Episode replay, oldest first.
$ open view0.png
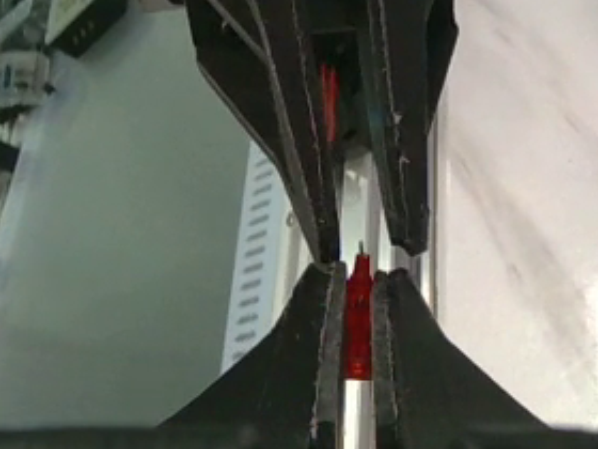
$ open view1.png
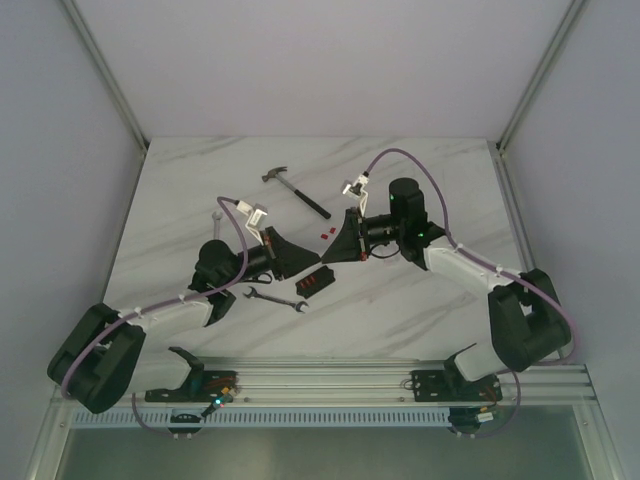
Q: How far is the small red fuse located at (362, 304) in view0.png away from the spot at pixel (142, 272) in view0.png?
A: Roughly 20.8 in.
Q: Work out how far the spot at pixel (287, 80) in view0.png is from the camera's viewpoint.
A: Roughly 5.7 in.
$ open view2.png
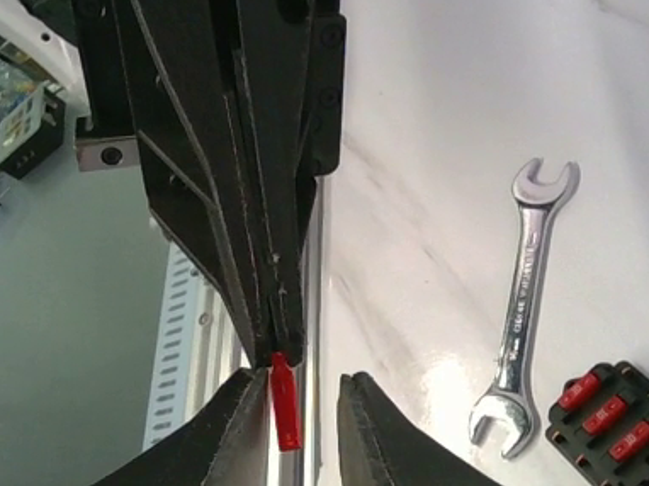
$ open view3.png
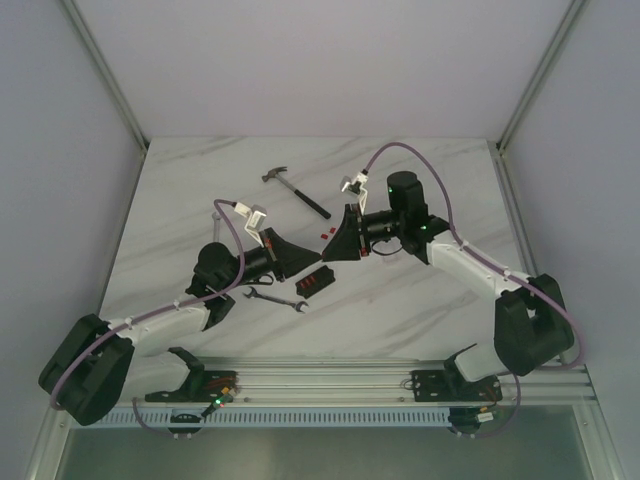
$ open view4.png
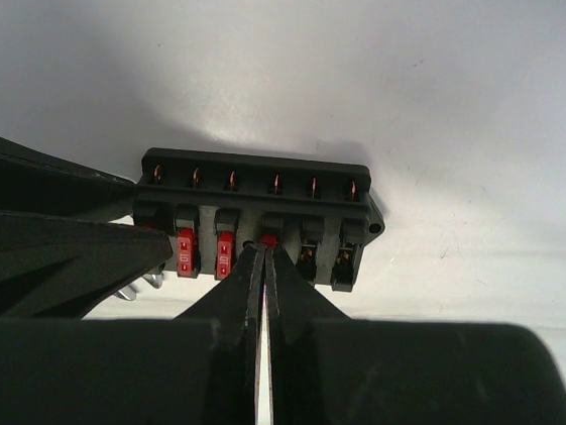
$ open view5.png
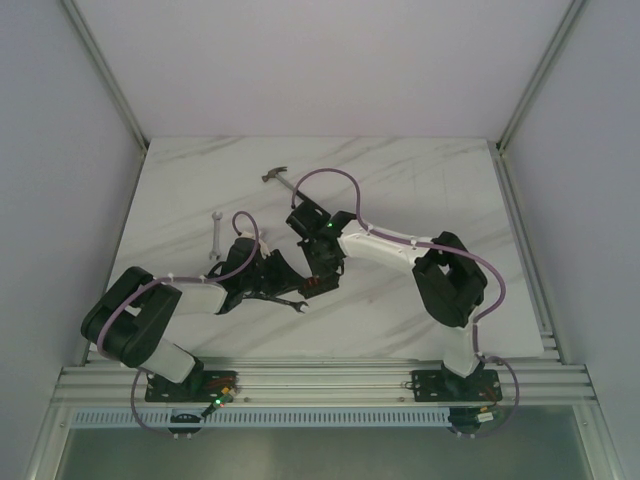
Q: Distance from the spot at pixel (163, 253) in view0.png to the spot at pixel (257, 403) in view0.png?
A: Roughly 21.4 in.
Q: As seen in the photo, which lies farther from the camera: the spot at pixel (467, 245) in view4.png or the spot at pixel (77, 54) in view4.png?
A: The spot at pixel (467, 245) in view4.png.
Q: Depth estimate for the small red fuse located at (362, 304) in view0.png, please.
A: Roughly 4.7 in.
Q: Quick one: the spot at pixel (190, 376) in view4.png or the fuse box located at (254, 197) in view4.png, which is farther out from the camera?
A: The fuse box located at (254, 197) in view4.png.
